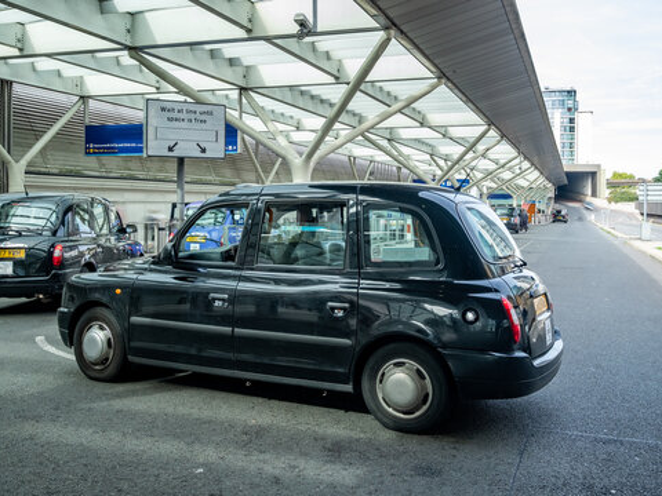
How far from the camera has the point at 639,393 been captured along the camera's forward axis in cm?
538

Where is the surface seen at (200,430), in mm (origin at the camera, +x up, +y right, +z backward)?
(-1220, -869, -4395)

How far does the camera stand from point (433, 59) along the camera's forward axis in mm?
17245

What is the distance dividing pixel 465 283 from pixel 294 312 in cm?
121

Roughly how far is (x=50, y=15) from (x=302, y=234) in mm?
10902

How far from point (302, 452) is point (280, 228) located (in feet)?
5.55

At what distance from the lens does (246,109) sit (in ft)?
99.2

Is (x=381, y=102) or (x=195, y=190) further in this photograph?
(x=195, y=190)

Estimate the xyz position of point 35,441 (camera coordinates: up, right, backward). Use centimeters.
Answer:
(-122, -186, -416)

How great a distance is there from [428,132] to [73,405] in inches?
1273

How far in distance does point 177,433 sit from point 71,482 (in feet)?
2.90

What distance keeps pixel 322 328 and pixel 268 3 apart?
11919 millimetres

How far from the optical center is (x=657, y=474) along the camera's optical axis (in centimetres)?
368

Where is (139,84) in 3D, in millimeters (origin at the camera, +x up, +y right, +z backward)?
(5535, -6464, -22326)

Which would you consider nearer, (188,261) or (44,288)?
(188,261)

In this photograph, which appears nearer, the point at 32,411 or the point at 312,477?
the point at 312,477

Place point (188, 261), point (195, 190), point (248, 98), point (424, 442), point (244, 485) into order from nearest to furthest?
point (244, 485) < point (424, 442) < point (188, 261) < point (248, 98) < point (195, 190)

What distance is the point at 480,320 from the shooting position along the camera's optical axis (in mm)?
4136

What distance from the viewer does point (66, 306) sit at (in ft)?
18.8

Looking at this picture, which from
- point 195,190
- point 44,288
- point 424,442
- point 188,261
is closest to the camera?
point 424,442

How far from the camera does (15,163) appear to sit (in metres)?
19.9

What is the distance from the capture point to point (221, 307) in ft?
16.2

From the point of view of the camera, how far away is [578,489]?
3.49 meters
